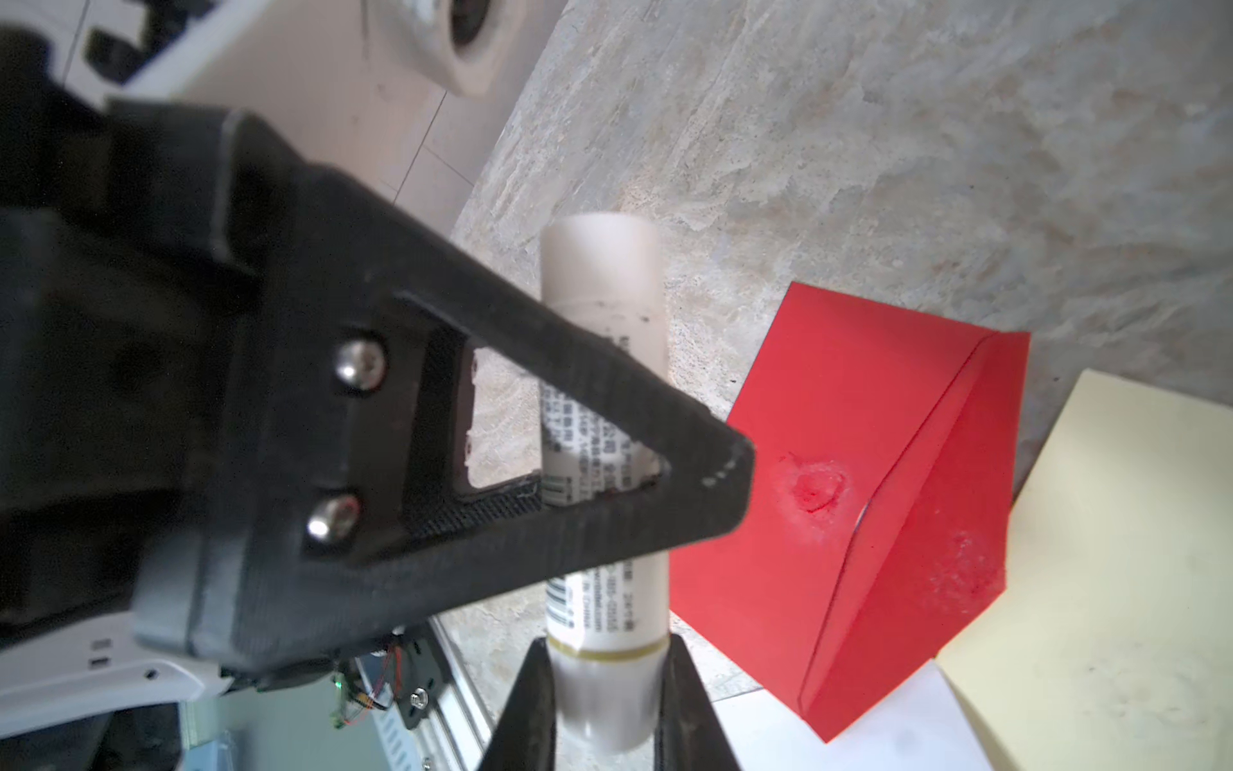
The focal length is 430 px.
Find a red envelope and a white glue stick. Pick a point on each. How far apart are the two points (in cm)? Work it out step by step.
Red envelope: pixel (862, 560), depth ≈ 23.9 cm
White glue stick: pixel (601, 266), depth ≈ 7.8 cm
Offset in the image plane ≈ 17.9 cm
Depth offset = 23.9 - 7.8 = 16.1 cm
Distance = √(offset in the image plane² + depth offset²) = √(17.9² + 16.1²) = 24.1 cm
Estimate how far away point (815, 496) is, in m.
0.255
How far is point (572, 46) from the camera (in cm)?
46.3
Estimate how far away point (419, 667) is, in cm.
40.6
